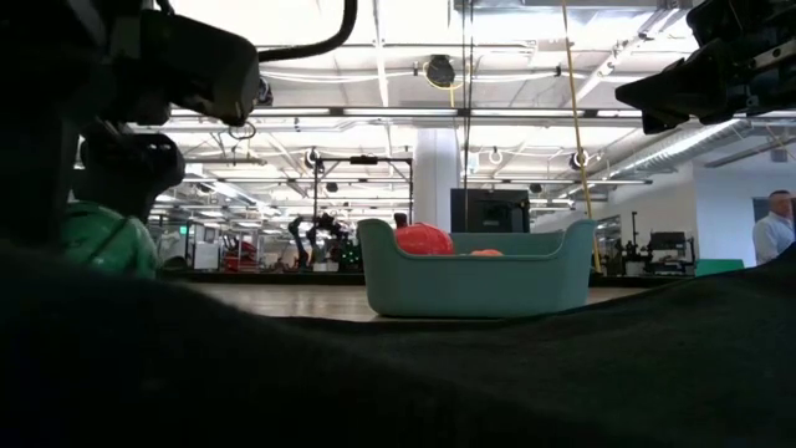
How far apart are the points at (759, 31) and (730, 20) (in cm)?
2.5
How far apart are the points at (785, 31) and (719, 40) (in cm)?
4.1
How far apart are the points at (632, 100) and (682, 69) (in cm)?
4.3
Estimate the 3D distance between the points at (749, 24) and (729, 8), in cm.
2.2
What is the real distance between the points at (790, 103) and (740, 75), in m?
0.065
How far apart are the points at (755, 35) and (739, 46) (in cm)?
1.2
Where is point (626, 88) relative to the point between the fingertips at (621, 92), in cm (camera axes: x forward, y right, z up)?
-0.5, 0.2, 0.2
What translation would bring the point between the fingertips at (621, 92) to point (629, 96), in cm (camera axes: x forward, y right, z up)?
-0.5, 0.5, -0.5
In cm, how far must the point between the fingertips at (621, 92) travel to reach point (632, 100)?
1.2
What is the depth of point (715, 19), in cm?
37.0
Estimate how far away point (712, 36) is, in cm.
38.1
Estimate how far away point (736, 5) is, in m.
0.346
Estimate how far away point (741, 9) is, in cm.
34.6
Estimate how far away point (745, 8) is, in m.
0.349
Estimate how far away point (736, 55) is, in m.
0.343
